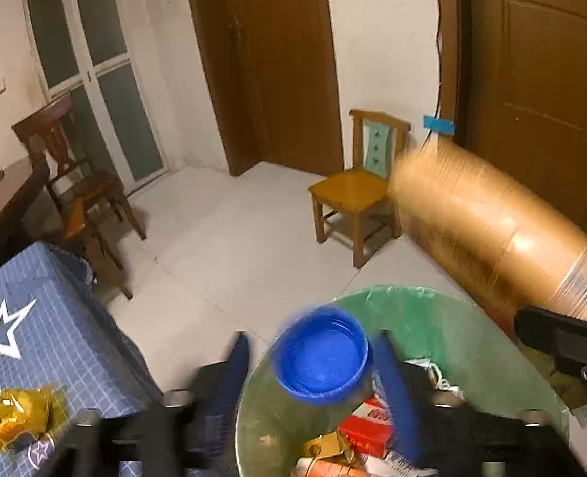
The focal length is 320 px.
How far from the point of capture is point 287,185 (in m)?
1.824

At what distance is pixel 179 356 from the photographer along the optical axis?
1.040 metres

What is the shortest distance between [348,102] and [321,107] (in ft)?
1.166

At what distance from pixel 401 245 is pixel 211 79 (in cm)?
138.5

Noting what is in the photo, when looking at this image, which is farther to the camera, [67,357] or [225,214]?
[225,214]

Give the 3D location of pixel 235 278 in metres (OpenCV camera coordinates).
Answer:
(-0.244, 0.168, 1.307)

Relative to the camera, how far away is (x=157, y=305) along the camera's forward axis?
125.6 cm

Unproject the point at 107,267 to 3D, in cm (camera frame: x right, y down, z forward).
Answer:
(-88.1, 12.4, 130.3)

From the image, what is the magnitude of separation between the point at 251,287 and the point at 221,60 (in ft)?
4.324

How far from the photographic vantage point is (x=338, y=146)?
136.3 centimetres

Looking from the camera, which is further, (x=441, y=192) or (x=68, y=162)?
(x=68, y=162)

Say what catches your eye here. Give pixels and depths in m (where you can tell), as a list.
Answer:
- carton (508,242): 0.096 m
- blue bottle cap (321,360): 0.114 m
- green liner (467,314): 0.232 m
- gold wrapper (19,416)
- blue star-print cloth (6,334)
- small yellow chair (354,196): 1.150 m

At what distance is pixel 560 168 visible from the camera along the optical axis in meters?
0.890

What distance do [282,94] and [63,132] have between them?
4.438 feet

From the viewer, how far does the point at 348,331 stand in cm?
11.8

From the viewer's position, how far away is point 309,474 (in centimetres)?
22.5

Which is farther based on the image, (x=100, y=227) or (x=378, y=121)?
(x=100, y=227)

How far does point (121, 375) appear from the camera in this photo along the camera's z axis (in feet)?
0.759
